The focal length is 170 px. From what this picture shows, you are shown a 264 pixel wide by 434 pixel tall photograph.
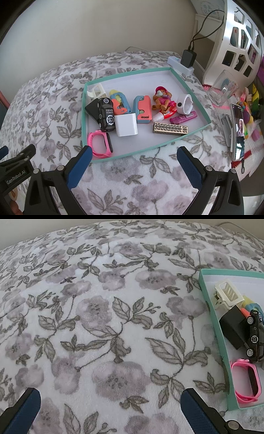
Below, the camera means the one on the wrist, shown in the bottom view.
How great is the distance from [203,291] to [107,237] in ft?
1.006

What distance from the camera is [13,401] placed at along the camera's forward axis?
8.25 inches

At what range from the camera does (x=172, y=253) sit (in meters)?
0.345

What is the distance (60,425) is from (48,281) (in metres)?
0.293

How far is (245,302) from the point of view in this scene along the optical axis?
0.793 ft

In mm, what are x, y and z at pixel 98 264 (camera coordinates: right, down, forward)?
(-71, -139, 355)

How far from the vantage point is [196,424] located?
83 millimetres

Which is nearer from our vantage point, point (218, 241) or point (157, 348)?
point (157, 348)

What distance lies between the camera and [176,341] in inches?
9.43

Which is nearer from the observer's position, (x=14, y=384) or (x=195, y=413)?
(x=195, y=413)

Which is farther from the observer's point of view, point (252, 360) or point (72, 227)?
point (72, 227)

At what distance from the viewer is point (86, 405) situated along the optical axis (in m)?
0.203

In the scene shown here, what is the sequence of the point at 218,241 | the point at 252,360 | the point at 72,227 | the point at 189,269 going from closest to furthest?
the point at 252,360, the point at 189,269, the point at 218,241, the point at 72,227

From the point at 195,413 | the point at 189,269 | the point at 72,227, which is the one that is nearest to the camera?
the point at 195,413

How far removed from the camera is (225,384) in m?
0.197

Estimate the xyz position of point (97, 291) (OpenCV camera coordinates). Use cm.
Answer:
(-6.4, -6.8, 31.2)

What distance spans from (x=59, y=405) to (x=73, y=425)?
0.121 ft

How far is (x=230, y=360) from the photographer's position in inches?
8.28

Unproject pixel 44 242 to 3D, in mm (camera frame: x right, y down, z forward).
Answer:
(-301, -311, 491)

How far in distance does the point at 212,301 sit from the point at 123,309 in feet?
0.503

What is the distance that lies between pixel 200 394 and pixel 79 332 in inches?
8.18

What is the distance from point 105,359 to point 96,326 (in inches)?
2.40

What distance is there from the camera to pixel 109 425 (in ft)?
0.613
